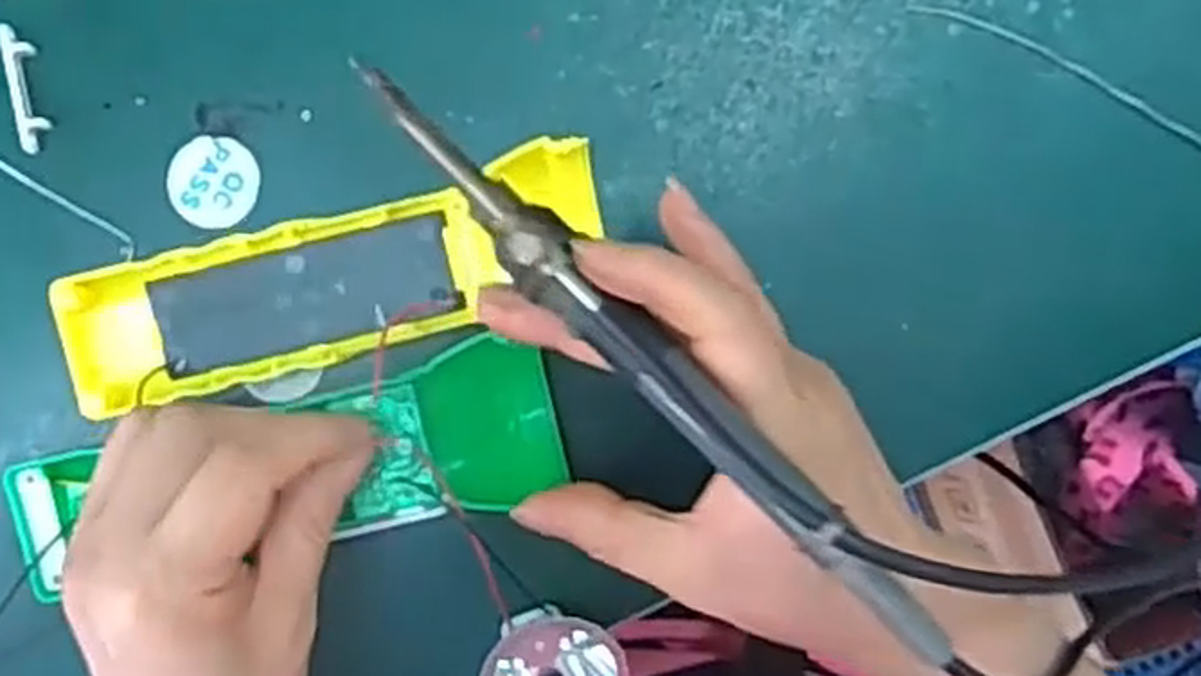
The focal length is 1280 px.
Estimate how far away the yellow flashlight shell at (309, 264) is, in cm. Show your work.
Opposite edges: (65, 361), (597, 205)
Physical size ~ 16.6 cm
Size in pixels = sqrt((597 - 65)**2 + (361 - 205)**2) = 554 px
Depth = focal length * physical size / size in pixels = 1280 * 16.6 / 554 = 38.4 cm
